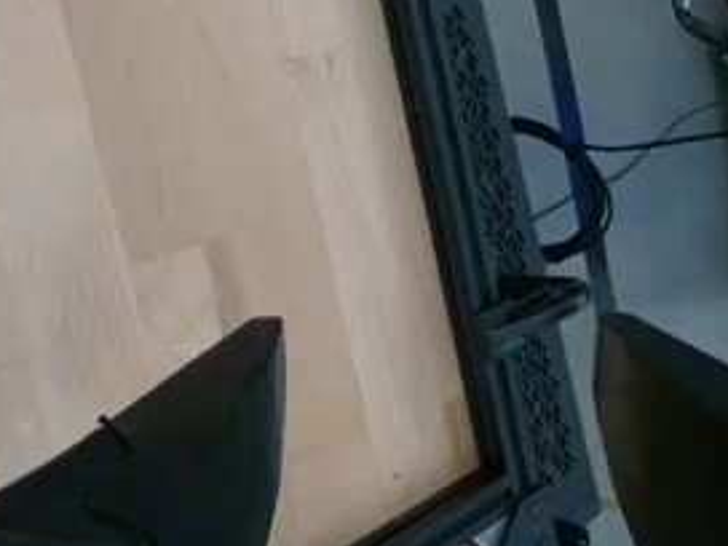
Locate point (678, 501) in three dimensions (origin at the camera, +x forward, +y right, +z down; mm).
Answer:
(85, 30, 22)

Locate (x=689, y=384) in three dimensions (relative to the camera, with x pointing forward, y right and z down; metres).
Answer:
(0.085, 0.031, 0.011)

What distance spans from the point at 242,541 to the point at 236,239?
0.966ft

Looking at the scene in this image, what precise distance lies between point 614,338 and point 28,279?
26.8 cm

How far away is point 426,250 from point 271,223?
9.0 cm

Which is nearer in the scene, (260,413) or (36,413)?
(260,413)

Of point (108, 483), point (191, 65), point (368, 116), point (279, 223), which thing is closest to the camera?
point (108, 483)

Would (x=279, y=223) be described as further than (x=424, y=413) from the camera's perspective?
No

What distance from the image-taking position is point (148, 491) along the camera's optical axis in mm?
64

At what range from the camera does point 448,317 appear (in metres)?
0.445

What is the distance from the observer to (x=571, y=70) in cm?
178.7

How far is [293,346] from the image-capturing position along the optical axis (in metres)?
0.391

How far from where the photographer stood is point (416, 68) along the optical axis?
1.364ft

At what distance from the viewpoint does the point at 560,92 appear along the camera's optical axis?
1.771 metres

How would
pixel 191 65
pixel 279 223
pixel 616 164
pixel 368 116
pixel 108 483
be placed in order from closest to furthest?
pixel 108 483 < pixel 191 65 < pixel 279 223 < pixel 368 116 < pixel 616 164

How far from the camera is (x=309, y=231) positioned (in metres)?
0.394

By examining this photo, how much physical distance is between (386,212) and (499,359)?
0.314ft

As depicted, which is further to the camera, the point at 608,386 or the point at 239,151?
the point at 239,151

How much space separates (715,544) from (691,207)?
205.3 cm

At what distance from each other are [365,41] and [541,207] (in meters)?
1.337

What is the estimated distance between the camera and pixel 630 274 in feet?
6.105

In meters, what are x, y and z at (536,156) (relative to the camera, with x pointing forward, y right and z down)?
(1.622, 0.323, -0.220)

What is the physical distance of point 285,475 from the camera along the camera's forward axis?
39.0 centimetres
